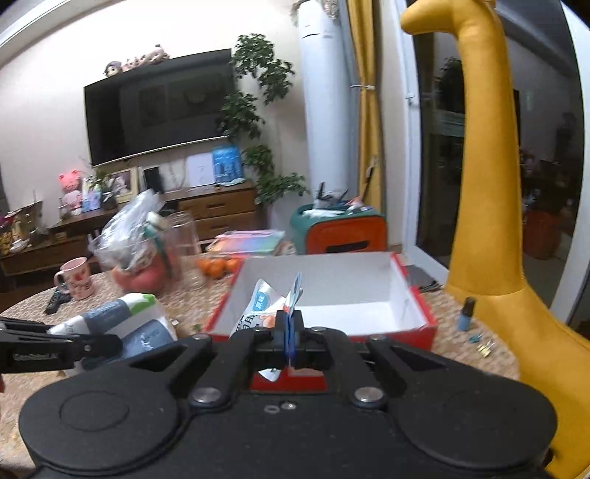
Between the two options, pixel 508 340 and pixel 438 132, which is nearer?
pixel 508 340

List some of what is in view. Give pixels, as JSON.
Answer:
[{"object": "white snack pouch", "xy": [258, 306]}]

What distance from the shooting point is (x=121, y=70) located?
1443mm

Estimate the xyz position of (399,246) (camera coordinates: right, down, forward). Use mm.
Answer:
(729, -37, 1741)

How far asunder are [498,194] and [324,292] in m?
0.395

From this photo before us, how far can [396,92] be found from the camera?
1333 mm

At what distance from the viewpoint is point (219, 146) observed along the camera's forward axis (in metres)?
1.903

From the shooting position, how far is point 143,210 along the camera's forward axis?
0.610 meters

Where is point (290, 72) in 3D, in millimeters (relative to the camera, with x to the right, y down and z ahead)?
(2, -1166, 1518)

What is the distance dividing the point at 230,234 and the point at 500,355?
0.708 m

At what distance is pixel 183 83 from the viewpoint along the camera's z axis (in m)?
1.588

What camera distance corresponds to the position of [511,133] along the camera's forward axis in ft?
1.162

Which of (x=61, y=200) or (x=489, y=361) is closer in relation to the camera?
(x=489, y=361)

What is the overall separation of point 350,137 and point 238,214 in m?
0.868

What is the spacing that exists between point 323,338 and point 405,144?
1.648 metres

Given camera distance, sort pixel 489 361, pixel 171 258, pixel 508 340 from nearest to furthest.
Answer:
pixel 489 361 → pixel 508 340 → pixel 171 258

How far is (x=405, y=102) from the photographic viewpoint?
4.316 ft

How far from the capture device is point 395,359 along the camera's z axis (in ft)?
0.238
